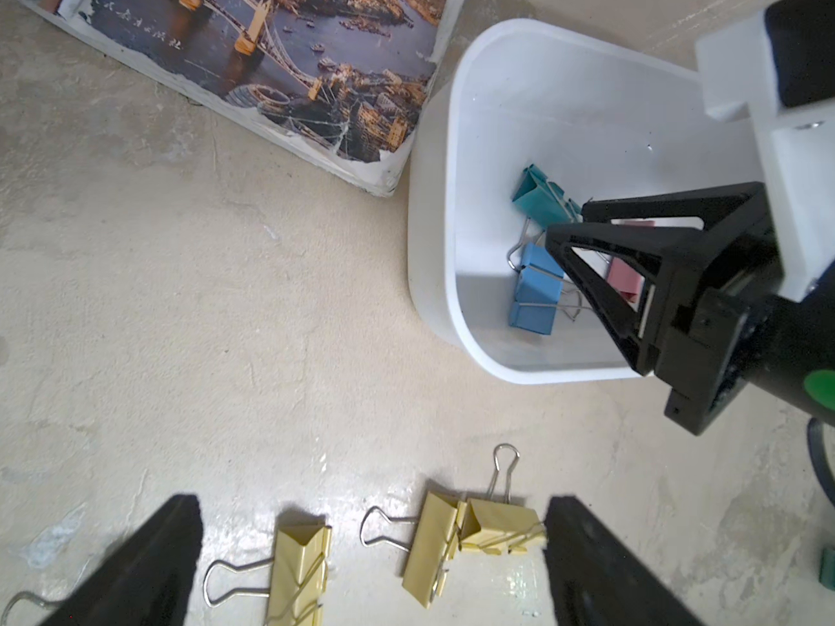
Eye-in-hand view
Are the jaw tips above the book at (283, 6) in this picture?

no

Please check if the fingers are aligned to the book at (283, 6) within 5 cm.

no

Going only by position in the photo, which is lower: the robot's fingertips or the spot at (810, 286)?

the robot's fingertips

